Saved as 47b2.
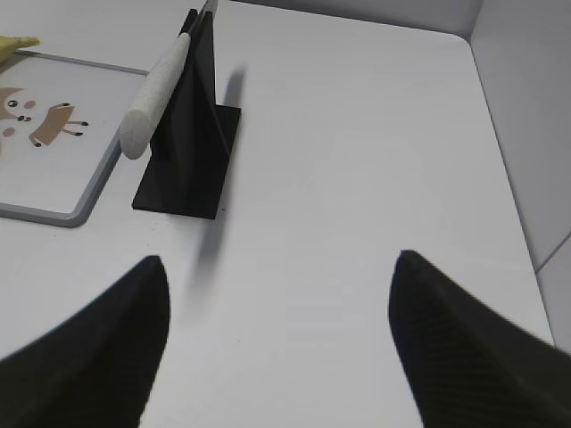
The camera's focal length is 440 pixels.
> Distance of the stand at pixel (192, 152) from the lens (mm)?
411
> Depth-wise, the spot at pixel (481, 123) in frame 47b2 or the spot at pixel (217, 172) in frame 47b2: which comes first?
spot at pixel (217, 172) in frame 47b2
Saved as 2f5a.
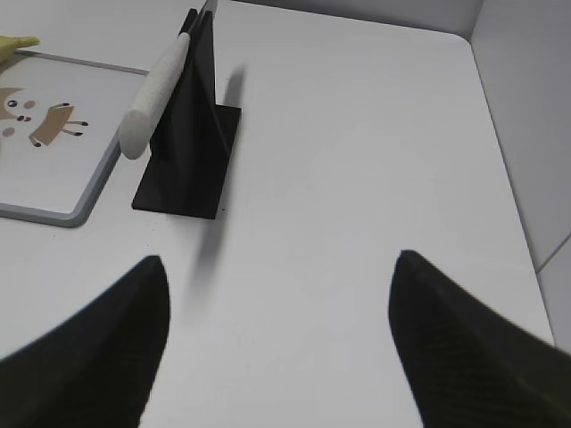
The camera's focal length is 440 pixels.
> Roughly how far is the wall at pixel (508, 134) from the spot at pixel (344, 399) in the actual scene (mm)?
351
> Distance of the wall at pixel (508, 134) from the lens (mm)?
502
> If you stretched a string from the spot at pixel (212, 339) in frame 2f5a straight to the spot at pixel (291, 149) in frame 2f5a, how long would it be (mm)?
222
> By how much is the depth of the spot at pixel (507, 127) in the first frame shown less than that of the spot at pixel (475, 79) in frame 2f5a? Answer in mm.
82
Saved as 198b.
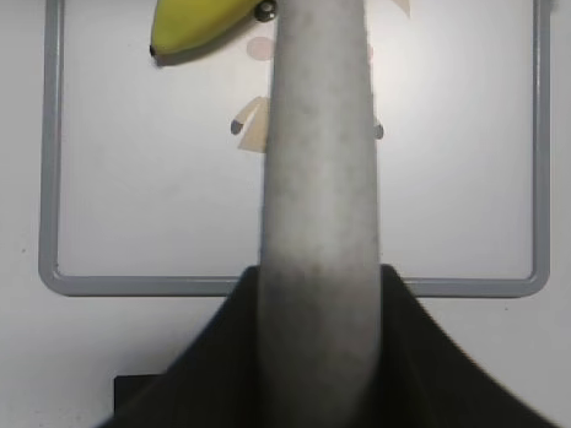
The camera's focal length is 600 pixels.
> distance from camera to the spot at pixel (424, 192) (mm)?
269
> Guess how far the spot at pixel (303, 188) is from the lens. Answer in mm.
88
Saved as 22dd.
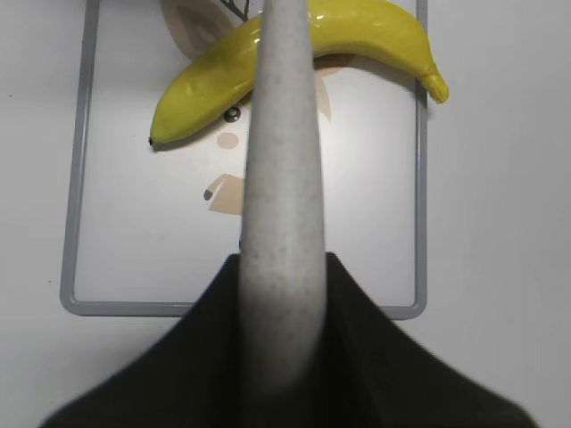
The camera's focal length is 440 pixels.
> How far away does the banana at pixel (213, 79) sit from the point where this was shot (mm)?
254
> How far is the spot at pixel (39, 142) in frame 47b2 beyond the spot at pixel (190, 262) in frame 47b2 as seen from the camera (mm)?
59
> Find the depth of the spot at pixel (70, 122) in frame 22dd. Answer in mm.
279
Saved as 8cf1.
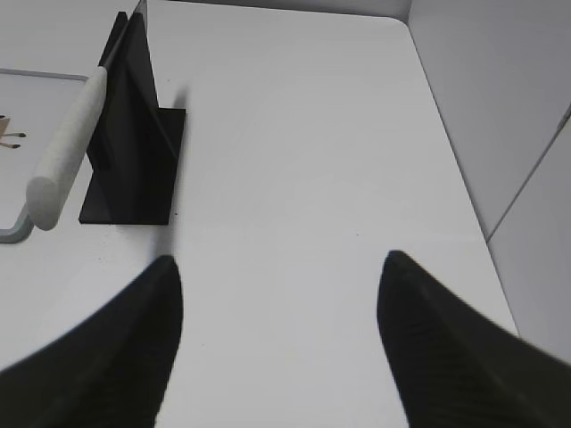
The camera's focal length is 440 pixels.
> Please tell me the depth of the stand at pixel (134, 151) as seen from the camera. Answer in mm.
394
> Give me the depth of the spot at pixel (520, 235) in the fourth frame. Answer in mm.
293
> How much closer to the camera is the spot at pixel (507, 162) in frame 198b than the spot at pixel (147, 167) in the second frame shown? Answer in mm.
174
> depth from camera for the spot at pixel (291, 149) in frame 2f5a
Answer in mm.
480
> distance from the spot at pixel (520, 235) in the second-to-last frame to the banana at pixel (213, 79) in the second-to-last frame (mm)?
222
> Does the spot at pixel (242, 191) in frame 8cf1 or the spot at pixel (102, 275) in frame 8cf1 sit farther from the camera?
spot at pixel (242, 191) in frame 8cf1
